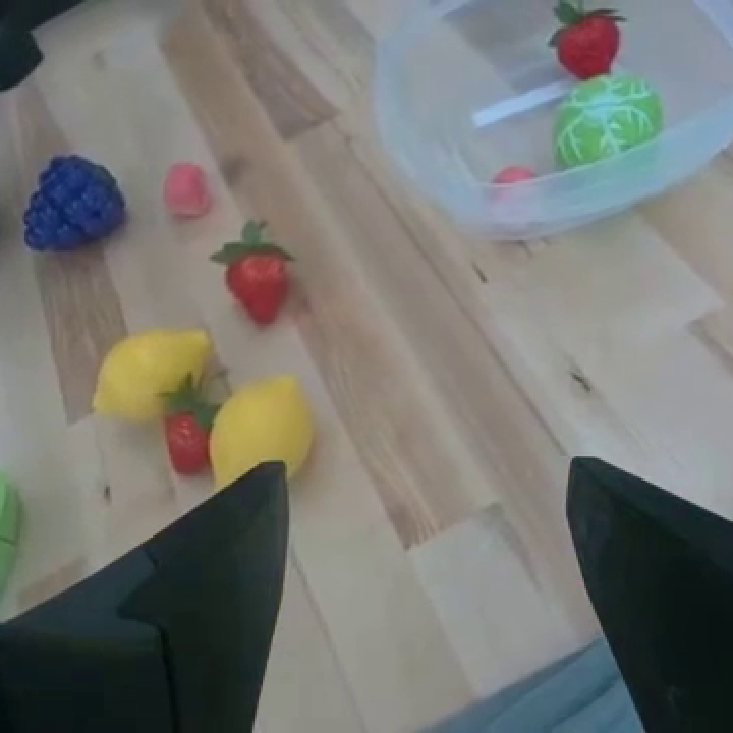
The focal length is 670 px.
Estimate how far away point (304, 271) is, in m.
0.36
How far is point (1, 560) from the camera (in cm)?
31.1
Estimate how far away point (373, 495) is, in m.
0.29
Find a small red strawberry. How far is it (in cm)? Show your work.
Location: (190, 414)
Edges: (191, 377), (191, 475)
Apparent size = 475 - 377 = 98 px
True size ≈ 4.7 cm
Depth = focal length × true size / apparent size = 670 × 4.7 / 98 = 32.1 cm
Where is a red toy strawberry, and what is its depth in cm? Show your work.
Location: (589, 39)
Edges: (555, 36), (617, 45)
Apparent size = √((617 - 555)² + (45 - 36)²) = 63 px
True size ≈ 3.3 cm
Depth = focal length × true size / apparent size = 670 × 3.3 / 63 = 35.1 cm
